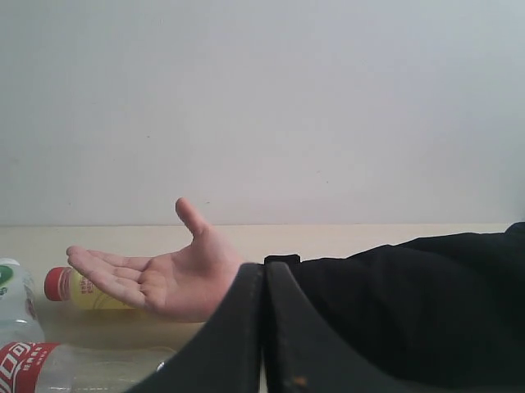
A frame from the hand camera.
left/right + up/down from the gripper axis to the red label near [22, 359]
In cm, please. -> Left: 20 cm, down: 19 cm.
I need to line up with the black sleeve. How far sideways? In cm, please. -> Right: 11 cm.
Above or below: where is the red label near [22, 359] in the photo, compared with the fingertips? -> Below.
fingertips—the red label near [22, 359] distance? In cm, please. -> 32 cm.
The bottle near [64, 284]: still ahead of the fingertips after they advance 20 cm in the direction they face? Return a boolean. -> True
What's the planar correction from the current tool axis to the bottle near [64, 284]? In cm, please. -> Left: 23 cm, down: 21 cm.
